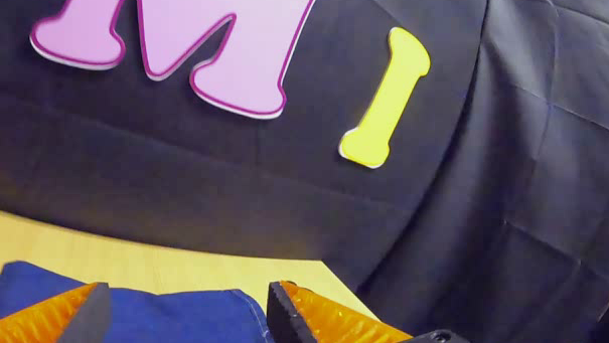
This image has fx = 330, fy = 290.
What is the depth value of point (191, 280)? Answer in centimetres. Round it.
=> Roughly 48 centimetres.
how far past point (0, 5) is point (126, 282), depth-wise
Answer in centimetres. Round it.
=> Roughly 21 centimetres farther from the camera.
Relative to the camera, is point (317, 174) nearer than point (66, 51)? Answer yes or no.
=> No.
How far back from the lens is point (41, 93)? Answer in centimetres. Round it.
=> Around 27 centimetres.
